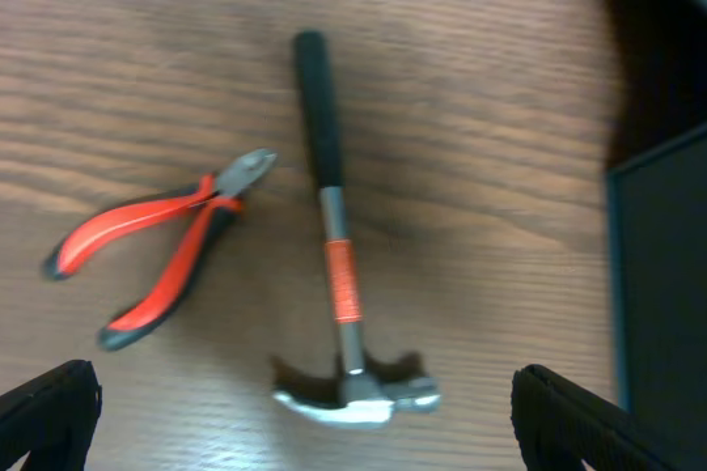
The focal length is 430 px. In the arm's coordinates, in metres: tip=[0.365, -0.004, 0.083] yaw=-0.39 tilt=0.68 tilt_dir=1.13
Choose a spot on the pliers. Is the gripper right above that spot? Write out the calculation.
Pliers: pixel (217, 190)
Going straight down, the gripper lands at: (294, 360)
Error right in the image ≈ -0.035 m
Error up in the image ≈ 0.073 m
Image right, in the arm's axes = (cos(yaw), sin(yaw)) = (cos(-0.39), sin(-0.39)) = (0.925, -0.380)
Image up, in the arm's axes = (-sin(yaw), cos(yaw)) = (0.380, 0.925)
Move = error right · image right + error up · image up = -0.035 · (0.925, -0.380) + 0.073 · (0.380, 0.925) = (-0.005, 0.081) m
Goal = tip + move = (0.365, -0.004) + (-0.005, 0.081) = (0.360, 0.077) m
Length of the move = √((-0.005)² + 0.081²) = 0.081 m
Lined up (within 0.02 m)? 0.081 ≥ 0.02, so no
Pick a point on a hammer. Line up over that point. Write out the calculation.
Hammer: pixel (372, 398)
Going straight down, the gripper lands at: (294, 360)
Error right in the image ≈ 0.032 m
Error up in the image ≈ -0.014 m
Image right, in the arm's axes = (cos(yaw), sin(yaw)) = (cos(-0.39), sin(-0.39)) = (0.925, -0.380)
Image up, in the arm's axes = (-sin(yaw), cos(yaw)) = (0.380, 0.925)
Move = error right · image right + error up · image up = 0.032 · (0.925, -0.380) + (-0.014) · (0.380, 0.925) = (0.024, -0.025) m
Goal = tip + move = (0.365, -0.004) + (0.024, -0.025) = (0.389, -0.029) m
Length of the move = √(0.024² + (-0.025)²) = 0.035 m
Lined up before moving (within 0.02 m)? 0.035 ≥ 0.02, so no
